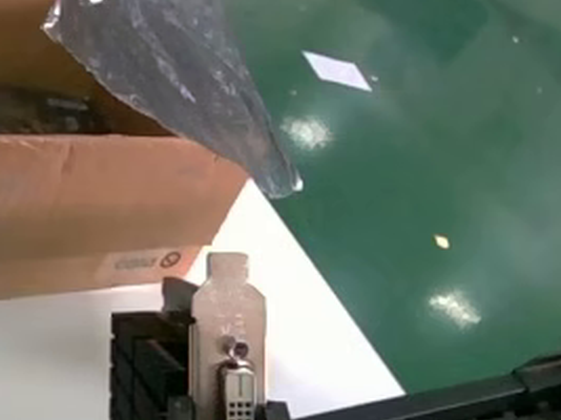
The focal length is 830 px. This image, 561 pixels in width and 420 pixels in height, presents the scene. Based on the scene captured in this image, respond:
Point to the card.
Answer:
(225, 400)

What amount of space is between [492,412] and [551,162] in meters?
2.974

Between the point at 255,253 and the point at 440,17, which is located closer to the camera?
the point at 255,253

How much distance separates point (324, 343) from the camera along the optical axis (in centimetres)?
76.4

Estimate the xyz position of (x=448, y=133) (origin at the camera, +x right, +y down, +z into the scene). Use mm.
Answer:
(618, -292, 3148)

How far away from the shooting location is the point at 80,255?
62.7 centimetres

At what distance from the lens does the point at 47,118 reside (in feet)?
2.478

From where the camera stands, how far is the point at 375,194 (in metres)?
2.573

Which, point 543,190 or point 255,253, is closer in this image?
point 255,253

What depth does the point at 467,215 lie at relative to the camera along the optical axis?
9.030ft

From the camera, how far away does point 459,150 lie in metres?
3.103

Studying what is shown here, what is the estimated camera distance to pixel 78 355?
621mm

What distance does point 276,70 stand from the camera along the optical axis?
9.437ft

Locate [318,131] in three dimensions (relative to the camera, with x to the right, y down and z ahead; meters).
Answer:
(0.118, -0.258, 2.688)

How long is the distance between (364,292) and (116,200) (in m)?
1.630

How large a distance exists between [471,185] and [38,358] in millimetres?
2476

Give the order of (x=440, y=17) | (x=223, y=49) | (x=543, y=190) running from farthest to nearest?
1. (x=440, y=17)
2. (x=543, y=190)
3. (x=223, y=49)

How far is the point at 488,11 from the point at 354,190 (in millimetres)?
2427
